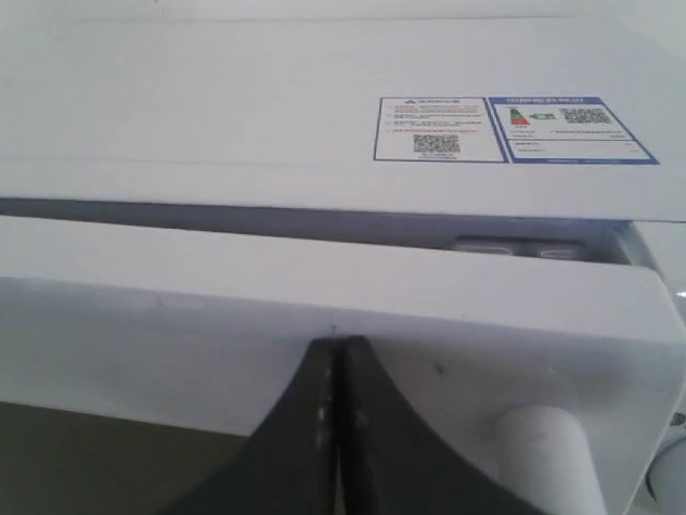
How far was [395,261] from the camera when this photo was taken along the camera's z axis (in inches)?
4.96

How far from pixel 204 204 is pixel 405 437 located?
0.102 meters

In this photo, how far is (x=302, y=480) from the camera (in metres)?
0.067

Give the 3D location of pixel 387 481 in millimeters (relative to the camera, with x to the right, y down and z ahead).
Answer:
(5, 27, 67)

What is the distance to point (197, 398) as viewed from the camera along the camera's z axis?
0.141 meters

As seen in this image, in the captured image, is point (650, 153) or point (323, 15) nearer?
point (650, 153)

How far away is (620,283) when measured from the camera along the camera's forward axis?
118 mm

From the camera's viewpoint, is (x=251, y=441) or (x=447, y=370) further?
(x=447, y=370)

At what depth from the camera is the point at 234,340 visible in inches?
4.94

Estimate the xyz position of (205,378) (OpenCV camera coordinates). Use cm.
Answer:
(-3.4, 3.0, 13.6)

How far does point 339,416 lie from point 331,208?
0.216ft

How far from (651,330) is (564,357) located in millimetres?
17

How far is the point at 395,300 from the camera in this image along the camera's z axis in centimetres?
11.5

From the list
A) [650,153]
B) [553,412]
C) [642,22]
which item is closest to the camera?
[553,412]

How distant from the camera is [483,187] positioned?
15.9 centimetres

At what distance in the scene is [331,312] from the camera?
11.5 cm

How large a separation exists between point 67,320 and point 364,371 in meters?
0.078
